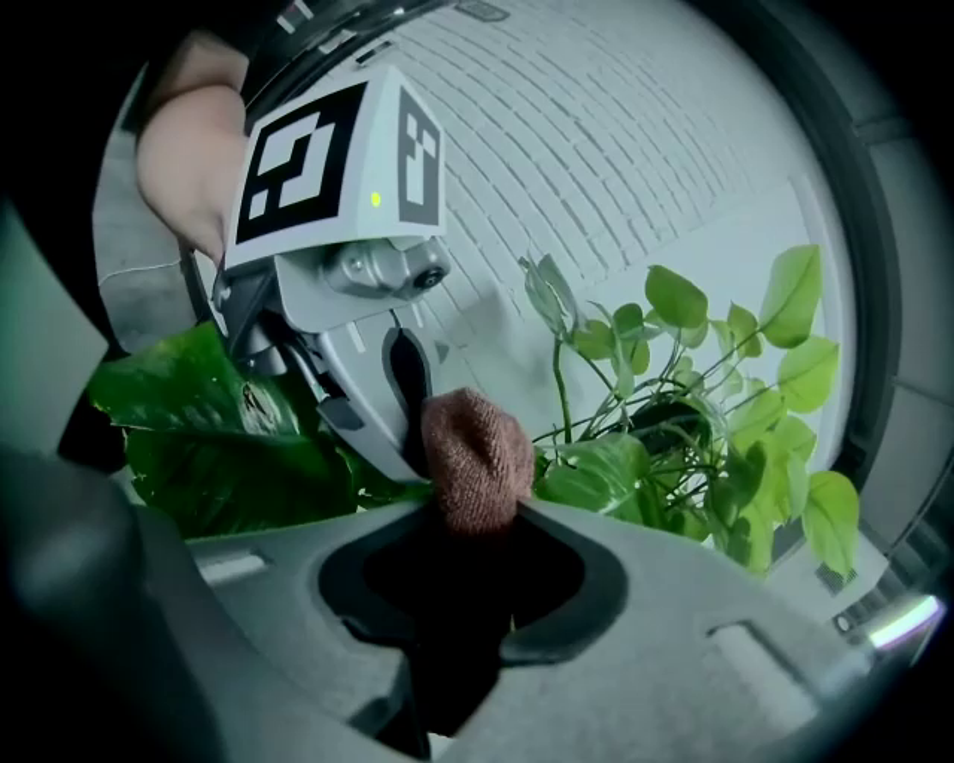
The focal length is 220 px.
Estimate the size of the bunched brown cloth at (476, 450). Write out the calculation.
True size ~ 5.4 cm
Endpoints: (458, 389), (503, 536)
Size in the image = sqrt((503 - 458)**2 + (536 - 389)**2) = 154 px
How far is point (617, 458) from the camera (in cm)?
14.5
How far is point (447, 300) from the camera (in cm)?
57.2
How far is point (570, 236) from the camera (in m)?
0.492
